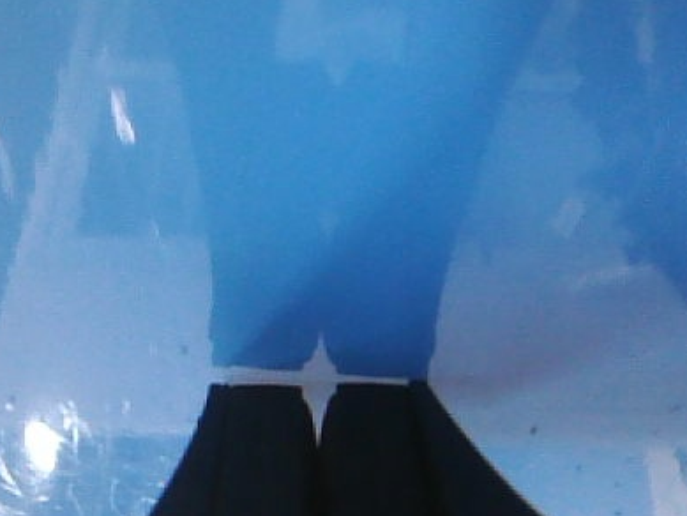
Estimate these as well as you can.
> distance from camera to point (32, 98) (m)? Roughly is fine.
Approximately 0.08 meters.
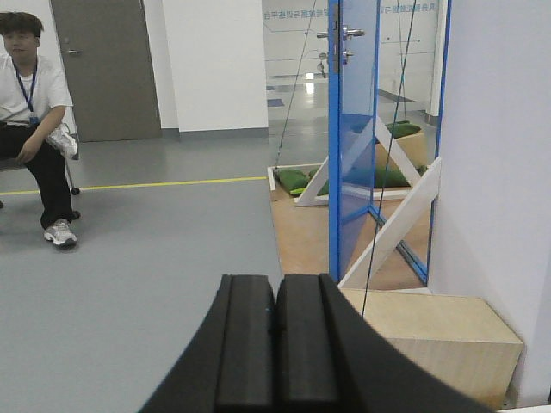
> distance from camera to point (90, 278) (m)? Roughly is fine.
Approximately 2.08 meters.
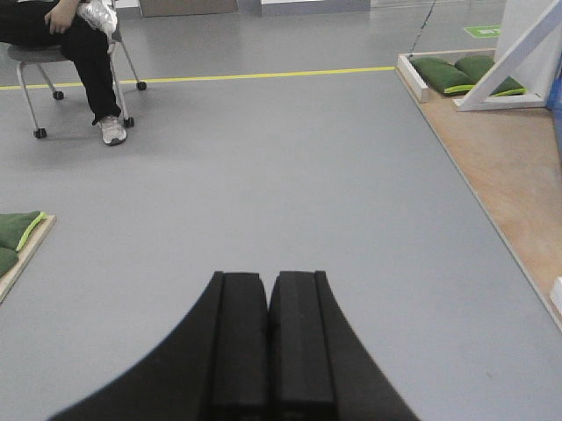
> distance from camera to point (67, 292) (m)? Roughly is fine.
Approximately 1.36 meters.
